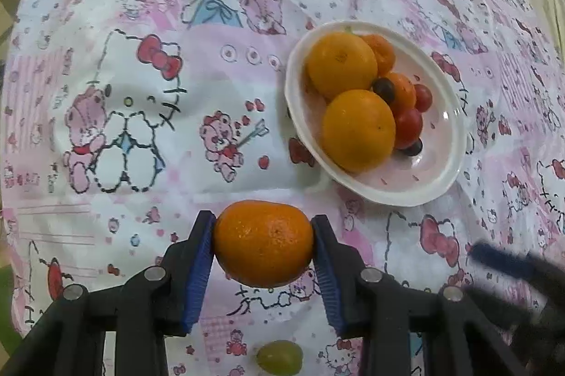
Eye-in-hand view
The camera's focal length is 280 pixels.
1. Set the gripper width for the tangerine at <264, 241>: how wide is it?
1. 7 cm
2. 4 cm
3. 15 cm
4. 2 cm
2.
2. Give me the depth of the tangerine at <264, 241>.
1. 41 cm
2. 84 cm
3. 20 cm
4. 10 cm
4.
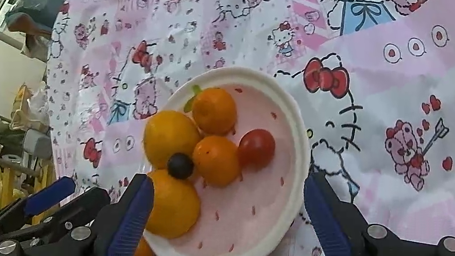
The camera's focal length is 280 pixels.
3. Set the gripper width for the red tomato at <255, 149>: how wide is it?
1. 8 cm
2. 5 cm
3. 3 cm
3.
4. Give me the depth of the red tomato at <255, 149>.
1. 75 cm
2. 22 cm
3. 50 cm
4. 33 cm
2.
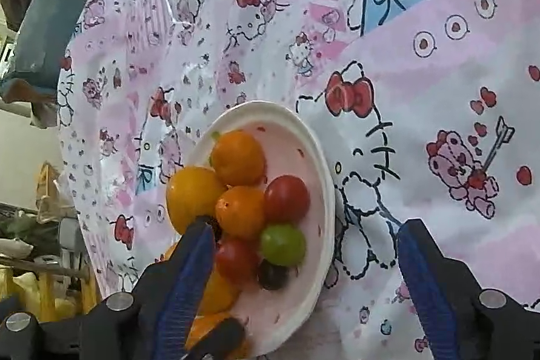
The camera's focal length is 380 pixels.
5. Set the gripper width for the green fruit at <282, 242>: how wide is it?
1. 2 cm
2. 3 cm
2.
6. Give me the depth of the green fruit at <282, 242>.
1. 11 cm
2. 24 cm
2.
